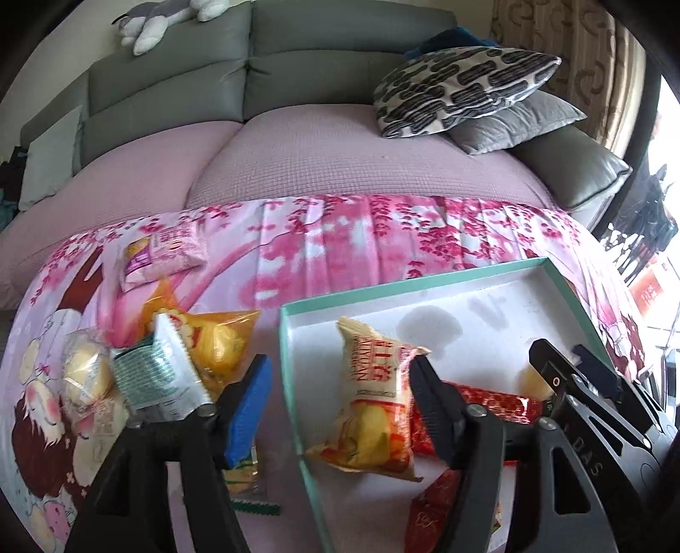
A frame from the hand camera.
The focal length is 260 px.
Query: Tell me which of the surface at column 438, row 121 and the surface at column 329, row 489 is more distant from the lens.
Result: The surface at column 438, row 121 is the more distant one.
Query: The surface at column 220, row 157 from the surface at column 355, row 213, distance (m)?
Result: It comes to 0.331 m.
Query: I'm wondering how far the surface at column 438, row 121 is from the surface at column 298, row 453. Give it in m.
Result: They're about 0.536 m apart.
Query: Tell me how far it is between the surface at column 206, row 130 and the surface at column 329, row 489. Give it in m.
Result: About 0.837 m apart.
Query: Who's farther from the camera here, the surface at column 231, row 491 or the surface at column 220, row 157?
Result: The surface at column 220, row 157, by depth.
